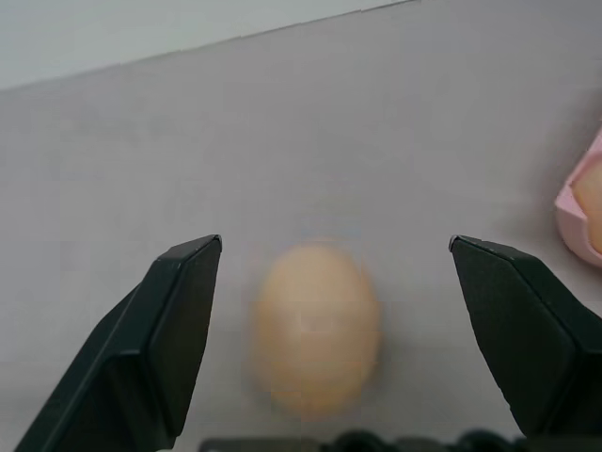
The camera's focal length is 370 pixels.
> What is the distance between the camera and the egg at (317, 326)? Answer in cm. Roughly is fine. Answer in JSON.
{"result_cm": 10}
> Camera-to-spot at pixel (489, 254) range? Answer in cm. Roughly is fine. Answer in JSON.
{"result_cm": 8}
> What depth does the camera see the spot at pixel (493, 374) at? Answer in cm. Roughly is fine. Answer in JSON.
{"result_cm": 8}
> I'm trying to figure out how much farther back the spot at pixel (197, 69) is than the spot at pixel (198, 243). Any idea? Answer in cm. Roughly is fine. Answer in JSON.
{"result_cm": 12}
